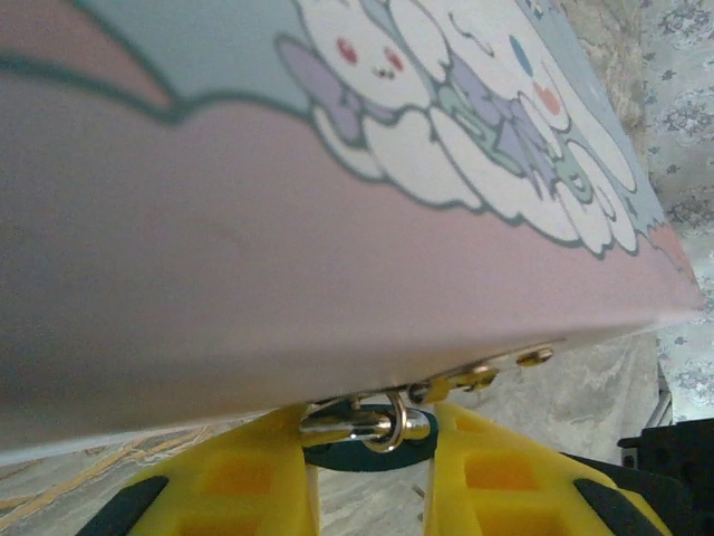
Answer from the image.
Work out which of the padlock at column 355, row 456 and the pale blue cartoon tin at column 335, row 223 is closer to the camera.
the pale blue cartoon tin

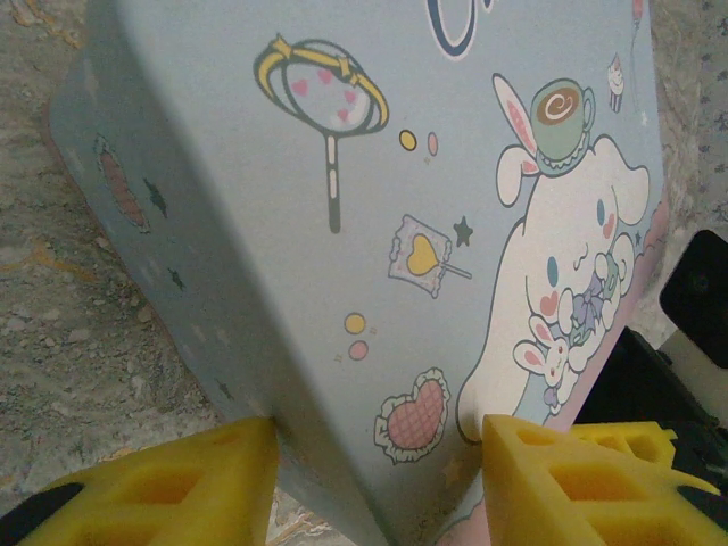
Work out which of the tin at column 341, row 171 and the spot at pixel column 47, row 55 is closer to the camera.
the tin at column 341, row 171

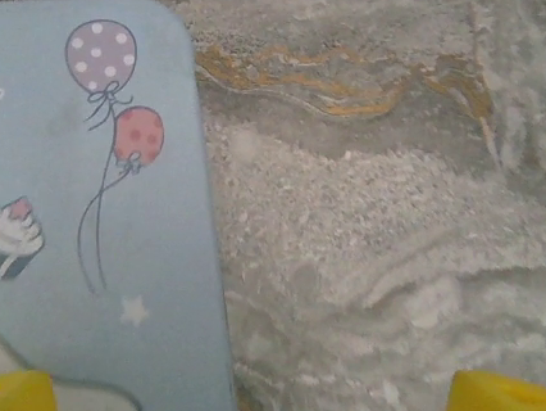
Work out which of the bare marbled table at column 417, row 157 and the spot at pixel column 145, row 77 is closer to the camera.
the spot at pixel column 145, row 77

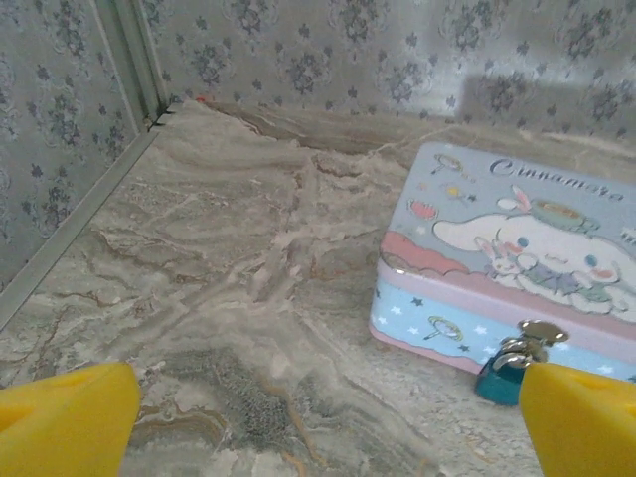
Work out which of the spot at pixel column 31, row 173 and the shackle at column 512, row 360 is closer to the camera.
the shackle at column 512, row 360

